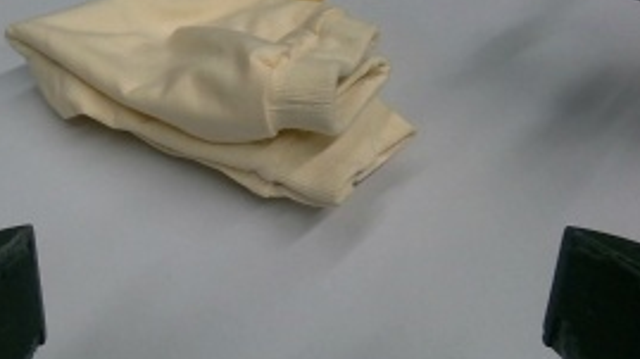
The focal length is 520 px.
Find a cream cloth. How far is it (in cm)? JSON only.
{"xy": [227, 70], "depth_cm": 22.5}
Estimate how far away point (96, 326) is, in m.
0.208
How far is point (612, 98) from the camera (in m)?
0.356
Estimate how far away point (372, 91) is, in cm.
25.6
